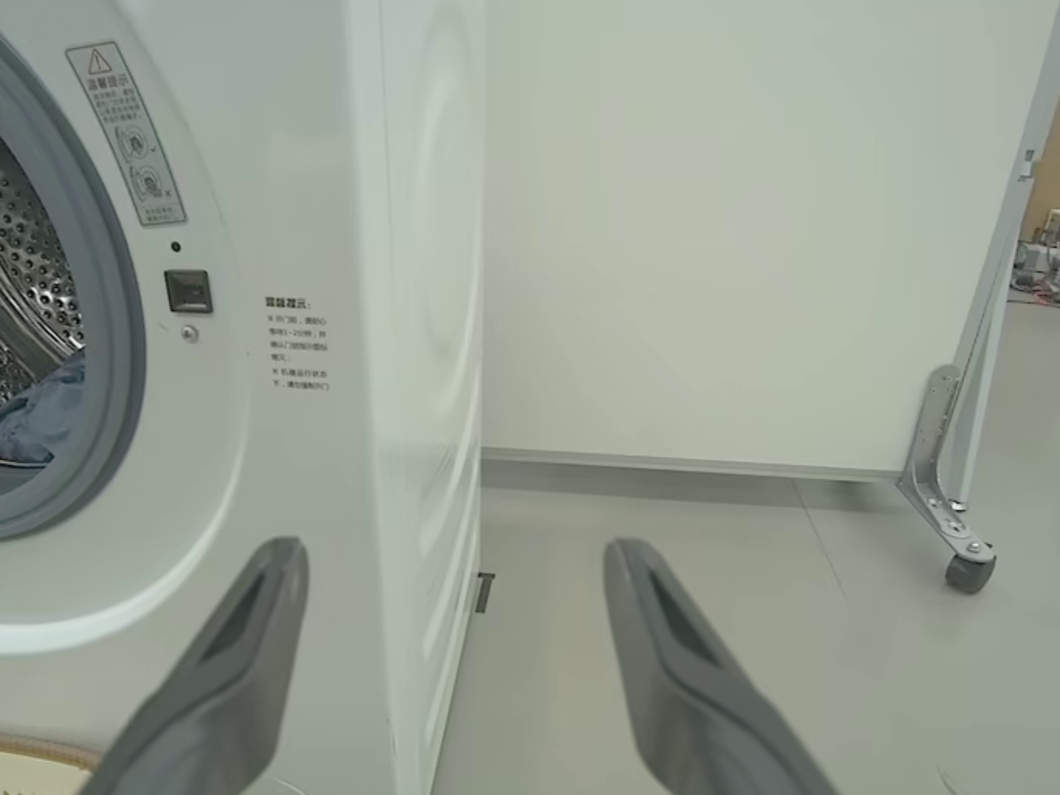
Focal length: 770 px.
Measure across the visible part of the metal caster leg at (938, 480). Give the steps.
Physical span ≈ 23.7 cm
Edge pixels: (923, 398), (959, 590)
Span in pixels = √((959 - 923)² + (590 - 398)²) = 195 px
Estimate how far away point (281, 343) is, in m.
0.345
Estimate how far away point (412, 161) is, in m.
0.388
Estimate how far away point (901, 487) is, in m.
0.983
